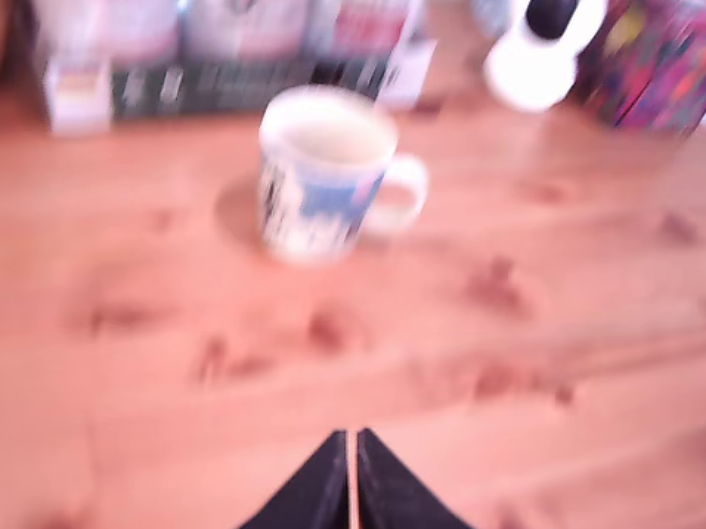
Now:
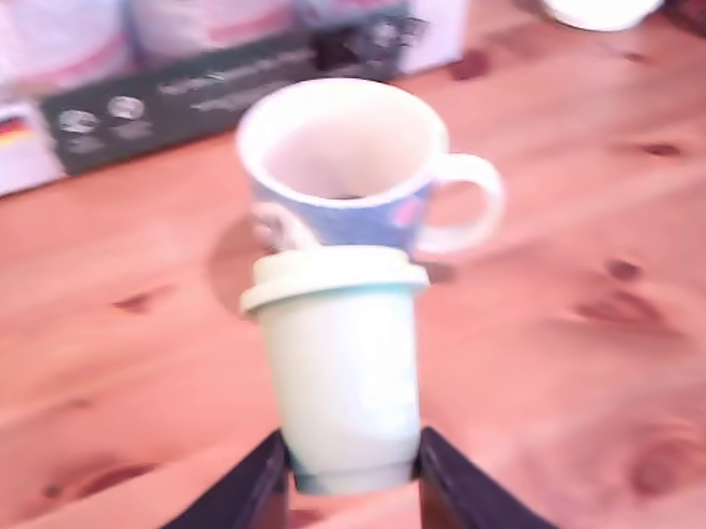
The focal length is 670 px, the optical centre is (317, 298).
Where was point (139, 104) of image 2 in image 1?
[181, 82]
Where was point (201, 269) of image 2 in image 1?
[207, 209]
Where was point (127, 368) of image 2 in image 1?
[147, 262]
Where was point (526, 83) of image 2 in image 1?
[464, 130]
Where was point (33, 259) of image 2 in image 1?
[82, 178]
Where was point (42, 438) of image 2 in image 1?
[83, 294]
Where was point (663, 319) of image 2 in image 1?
[521, 300]
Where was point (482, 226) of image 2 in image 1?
[411, 211]
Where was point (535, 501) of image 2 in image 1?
[413, 387]
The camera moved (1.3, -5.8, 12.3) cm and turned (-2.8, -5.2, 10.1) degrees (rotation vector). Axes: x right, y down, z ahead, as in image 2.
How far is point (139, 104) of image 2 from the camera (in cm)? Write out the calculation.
In image 1: (181, 82)
Lens distortion: small
Corrected for the turn = (181, 82) rotated by (2.8, 5.2, -10.1) degrees = (203, 71)
Disparity in x = 203 - 139 = 64 px
Pixels from centre = 203 - 317 = -114 px
Depth = (focal length * move right - pixels from centre * move ahead) / disparity = (670 * 1.3 - (-114) * 12.3) / 64 = (871 - (-1402.2)) / 64 = 2273.2 / 64 = 35.5 cm
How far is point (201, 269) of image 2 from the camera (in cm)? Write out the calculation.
In image 1: (207, 209)
Lens distortion: small
Corrected for the turn = (207, 209) rotated by (2.8, 5.2, -10.1) degrees = (251, 192)
Disparity in y = 192 - 269 = -77 px
Pixels from centre = 192 - 298 = -106 px
Depth = (focal length * move down - pixels from centre * move ahead) / disparity = (670 * (-5.8) - (-106) * 12.3) / (-77) = (-3886 - (-1303.8)) / (-77) = -2582.2 / (-77) = 33.5 cm
